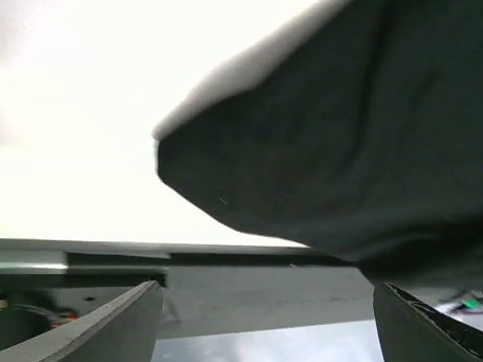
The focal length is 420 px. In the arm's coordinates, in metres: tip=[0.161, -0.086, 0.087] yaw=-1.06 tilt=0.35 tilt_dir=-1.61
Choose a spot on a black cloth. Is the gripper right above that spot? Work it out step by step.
Black cloth: at (424, 145)
Where the gripper would land: (226, 171)
Offset right in the image ≈ 0.096 m
Offset up in the image ≈ -0.013 m (measured in the arm's xy plane; from this camera angle, the point appears above the landing spot)
Image right, in the arm's axes = (cos(yaw), sin(yaw)) = (cos(-1.06), sin(-1.06)) = (0.489, -0.872)
Image up, in the arm's axes = (-sin(yaw), cos(yaw)) = (0.872, 0.489)
Move = offset right × image right + offset up × image up = 0.096 × (0.489, -0.872) + (-0.013) × (0.872, 0.489) = (0.036, -0.090) m
Target = tip + move = (0.161, -0.086) + (0.036, -0.090) = (0.197, -0.176) m
Distance to move = √(0.036² + (-0.090)²) = 0.097 m
Lined up (within 0.02 m)? 0.097 ≥ 0.02, so no
